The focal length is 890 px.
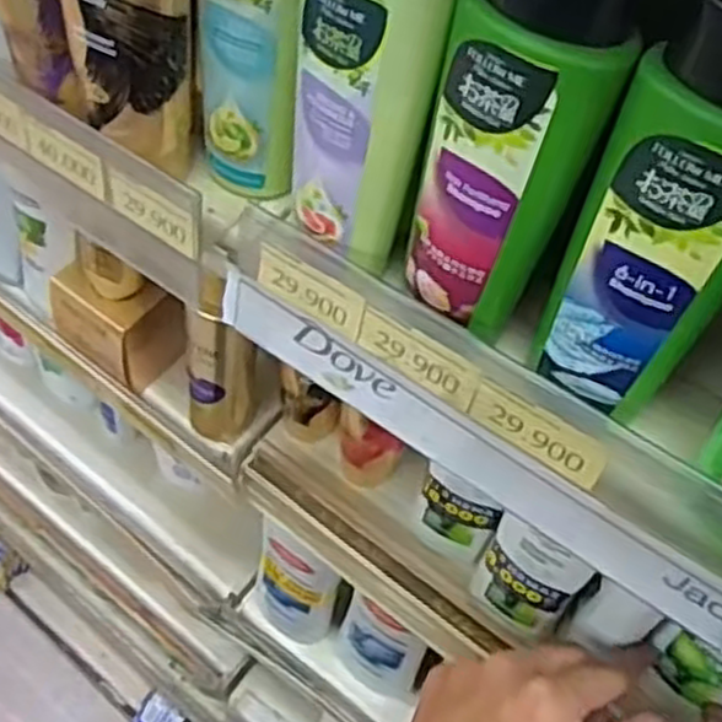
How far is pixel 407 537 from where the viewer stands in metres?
0.56

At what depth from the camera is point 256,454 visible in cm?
57.6

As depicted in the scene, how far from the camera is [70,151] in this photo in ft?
1.32

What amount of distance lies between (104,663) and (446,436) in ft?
3.74

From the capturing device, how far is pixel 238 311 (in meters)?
0.40

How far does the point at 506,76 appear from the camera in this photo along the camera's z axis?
0.872 feet

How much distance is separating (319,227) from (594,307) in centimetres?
11.3

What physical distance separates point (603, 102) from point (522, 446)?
5.31 inches

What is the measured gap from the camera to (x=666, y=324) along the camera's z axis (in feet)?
0.99

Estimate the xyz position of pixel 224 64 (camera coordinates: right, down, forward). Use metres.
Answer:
(-0.057, -0.124, 0.358)

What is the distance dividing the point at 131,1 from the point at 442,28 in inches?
5.17

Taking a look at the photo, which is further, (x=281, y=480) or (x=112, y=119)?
(x=281, y=480)

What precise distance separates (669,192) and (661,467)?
0.11 metres

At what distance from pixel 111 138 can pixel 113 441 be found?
0.51 metres

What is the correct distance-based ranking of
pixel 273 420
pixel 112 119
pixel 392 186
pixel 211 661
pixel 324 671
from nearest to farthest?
pixel 392 186, pixel 112 119, pixel 273 420, pixel 324 671, pixel 211 661

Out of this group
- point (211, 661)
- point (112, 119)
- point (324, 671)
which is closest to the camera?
point (112, 119)

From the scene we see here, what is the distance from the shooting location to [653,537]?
34.6 cm

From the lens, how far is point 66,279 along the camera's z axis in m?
0.55

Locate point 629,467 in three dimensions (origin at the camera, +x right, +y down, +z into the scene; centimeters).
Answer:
(9.4, 3.6, 33.4)

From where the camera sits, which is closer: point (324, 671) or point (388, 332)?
point (388, 332)

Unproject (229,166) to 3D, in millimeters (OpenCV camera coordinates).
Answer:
(-61, -90, 402)

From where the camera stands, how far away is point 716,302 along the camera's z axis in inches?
11.78

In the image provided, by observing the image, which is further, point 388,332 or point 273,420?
point 273,420
